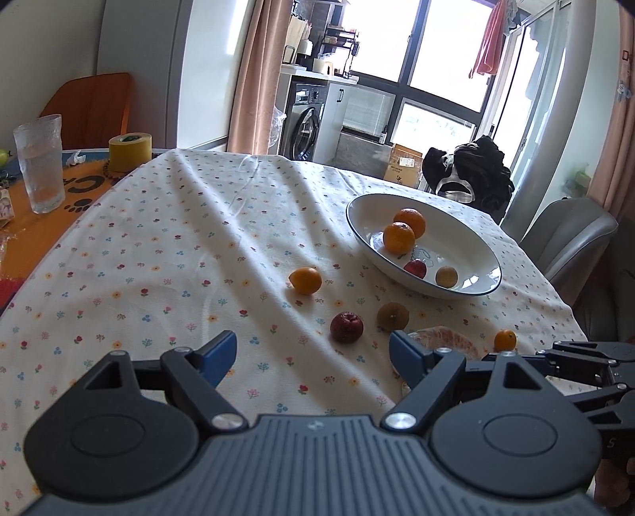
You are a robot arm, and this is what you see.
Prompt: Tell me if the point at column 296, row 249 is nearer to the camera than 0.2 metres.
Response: no

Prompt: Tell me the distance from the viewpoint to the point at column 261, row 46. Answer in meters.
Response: 0.962 metres

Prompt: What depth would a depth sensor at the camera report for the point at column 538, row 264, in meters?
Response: 1.026 metres

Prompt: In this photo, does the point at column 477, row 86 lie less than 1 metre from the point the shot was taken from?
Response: no

